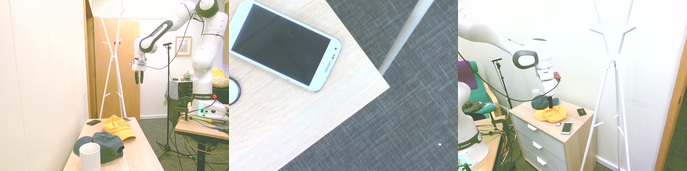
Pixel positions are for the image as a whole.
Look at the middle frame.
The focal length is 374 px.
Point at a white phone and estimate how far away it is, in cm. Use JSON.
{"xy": [281, 46], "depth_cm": 44.4}
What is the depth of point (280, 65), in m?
0.444
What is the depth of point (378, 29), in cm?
126.4
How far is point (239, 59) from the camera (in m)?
0.449
